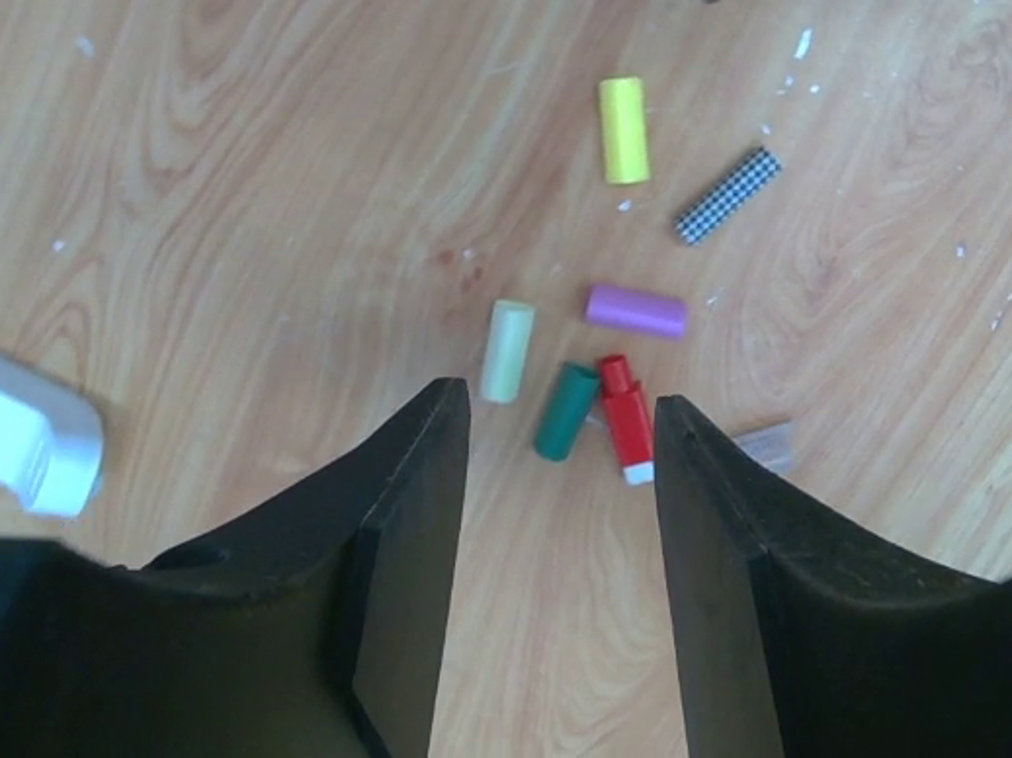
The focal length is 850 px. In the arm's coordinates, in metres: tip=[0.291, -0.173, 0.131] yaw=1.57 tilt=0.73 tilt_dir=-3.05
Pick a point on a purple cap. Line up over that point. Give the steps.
Purple cap: at (628, 309)
Spot straight below the gripper: (589, 306)
Error right in the image: about 0.011 m
Error up in the image: about -0.001 m
Image right, in the arm's axes = (cos(yaw), sin(yaw)) = (cos(1.57), sin(1.57)) = (0.001, 1.000)
Image up, in the arm's axes = (-sin(yaw), cos(yaw)) = (-1.000, 0.001)
Move = error right * image right + error up * image up = 0.011 * (0.001, 1.000) + (-0.001) * (-1.000, 0.001) = (0.001, 0.011) m
Goal = tip + move = (0.291, -0.173) + (0.001, 0.011) = (0.292, -0.162) m
Distance to move = sqrt(0.001^2 + 0.011^2) = 0.011 m
Lined up to begin with (within 0.02 m)? 0.011 < 0.02, so yes
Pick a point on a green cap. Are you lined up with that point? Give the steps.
Green cap: at (577, 381)
Spot straight below the gripper: (589, 306)
Error right in the image: about -0.004 m
Error up in the image: about -0.024 m
Image right, in the arm's axes = (cos(yaw), sin(yaw)) = (cos(1.57), sin(1.57)) = (0.001, 1.000)
Image up, in the arm's axes = (-sin(yaw), cos(yaw)) = (-1.000, 0.001)
Move = error right * image right + error up * image up = -0.004 * (0.001, 1.000) + (-0.024) * (-1.000, 0.001) = (0.024, -0.004) m
Goal = tip + move = (0.291, -0.173) + (0.024, -0.004) = (0.315, -0.177) m
Distance to move = sqrt(0.024^2 + (-0.004)^2) = 0.024 m
Lined up (within 0.02 m)? 0.024 >= 0.02, so no
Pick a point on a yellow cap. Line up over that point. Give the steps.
Yellow cap: at (622, 88)
Spot straight below the gripper: (589, 306)
Error right in the image: about 0.008 m
Error up in the image: about 0.064 m
Image right, in the arm's axes = (cos(yaw), sin(yaw)) = (cos(1.57), sin(1.57)) = (0.001, 1.000)
Image up, in the arm's axes = (-sin(yaw), cos(yaw)) = (-1.000, 0.001)
Move = error right * image right + error up * image up = 0.008 * (0.001, 1.000) + 0.064 * (-1.000, 0.001) = (-0.064, 0.008) m
Goal = tip + move = (0.291, -0.173) + (-0.064, 0.008) = (0.227, -0.165) m
Distance to move = sqrt((-0.064)^2 + 0.008^2) = 0.064 m
Lined up to begin with (within 0.02 m)? 0.064 >= 0.02, so no
